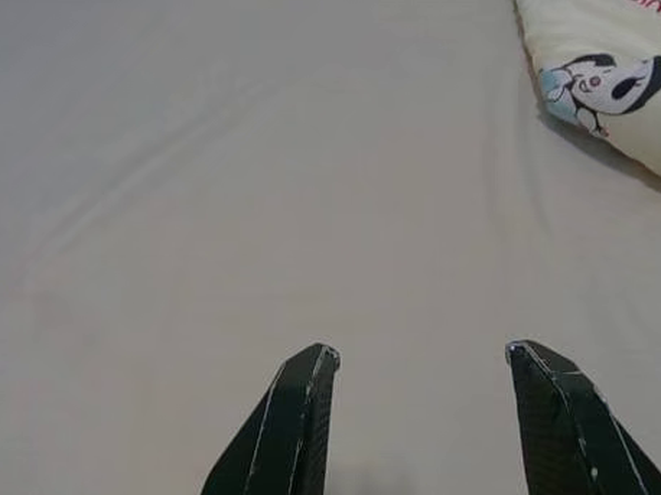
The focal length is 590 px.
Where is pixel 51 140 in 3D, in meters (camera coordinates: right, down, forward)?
(-0.264, -0.101, 0.588)

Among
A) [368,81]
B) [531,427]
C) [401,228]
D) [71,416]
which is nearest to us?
[531,427]

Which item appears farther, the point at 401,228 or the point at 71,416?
the point at 401,228

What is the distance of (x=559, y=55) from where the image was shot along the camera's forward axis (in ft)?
1.832

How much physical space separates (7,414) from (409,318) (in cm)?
28.6

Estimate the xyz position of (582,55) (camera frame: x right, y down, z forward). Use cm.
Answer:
(23.7, -18.1, 54.1)

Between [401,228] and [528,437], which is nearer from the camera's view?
[528,437]

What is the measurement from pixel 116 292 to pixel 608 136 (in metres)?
0.428

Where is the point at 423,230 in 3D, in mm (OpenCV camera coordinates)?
(79, -14, 494)

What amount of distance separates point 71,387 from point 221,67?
37.9 centimetres

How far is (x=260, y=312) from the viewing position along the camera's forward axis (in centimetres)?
45.3

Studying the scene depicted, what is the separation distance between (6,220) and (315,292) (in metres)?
0.276

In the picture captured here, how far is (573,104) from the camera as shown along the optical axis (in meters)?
0.511

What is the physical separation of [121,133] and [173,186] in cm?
9.6

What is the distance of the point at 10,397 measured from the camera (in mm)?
424

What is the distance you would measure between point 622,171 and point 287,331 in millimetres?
333

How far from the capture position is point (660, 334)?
1.362ft

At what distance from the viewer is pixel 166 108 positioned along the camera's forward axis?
61.2cm

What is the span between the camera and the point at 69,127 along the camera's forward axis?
23.62 inches

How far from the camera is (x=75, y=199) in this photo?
0.537 meters

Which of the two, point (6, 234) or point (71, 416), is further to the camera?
point (6, 234)

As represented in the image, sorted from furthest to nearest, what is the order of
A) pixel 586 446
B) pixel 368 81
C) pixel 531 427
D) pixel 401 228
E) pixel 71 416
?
pixel 368 81
pixel 401 228
pixel 71 416
pixel 531 427
pixel 586 446

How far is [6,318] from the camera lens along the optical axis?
0.464 metres
